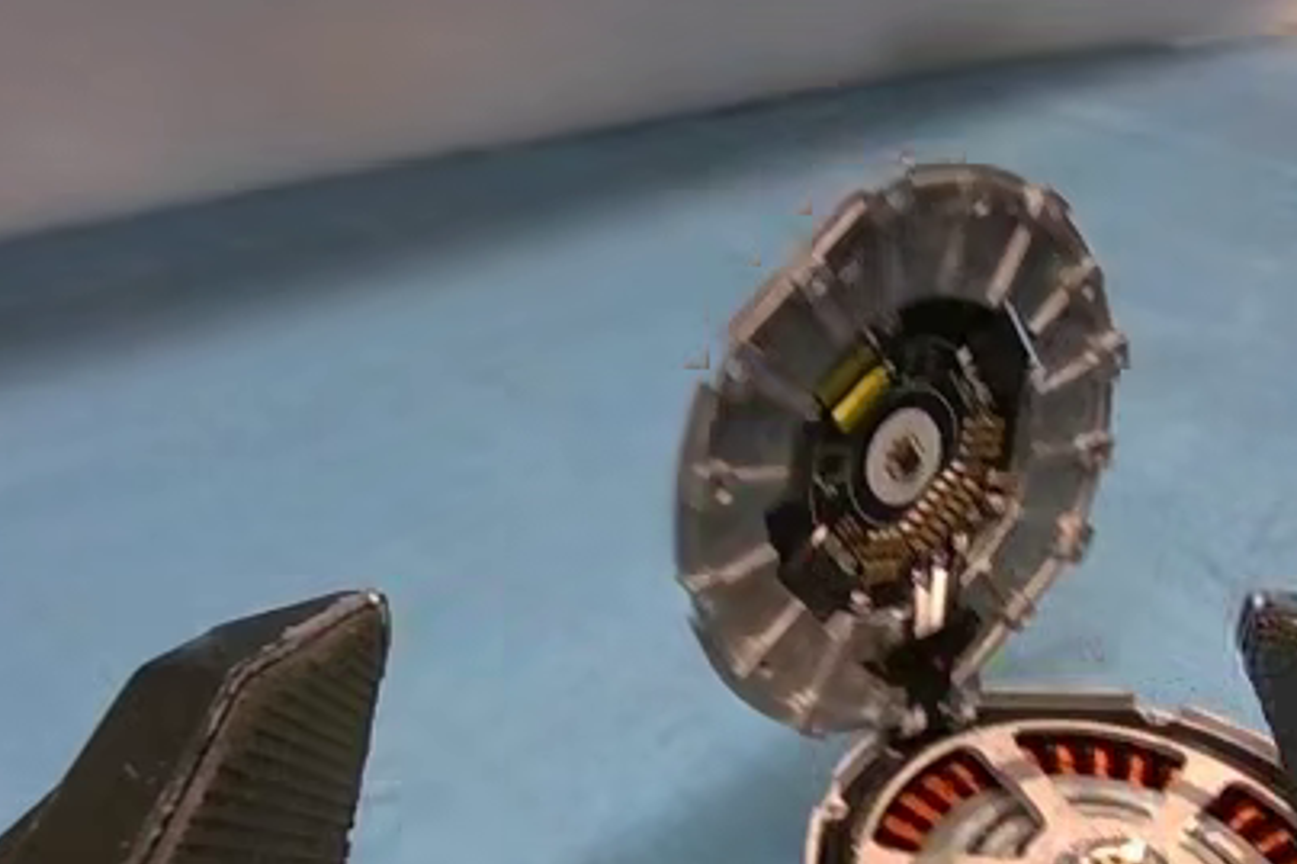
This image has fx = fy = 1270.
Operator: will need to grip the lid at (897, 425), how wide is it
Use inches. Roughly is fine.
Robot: 4 inches
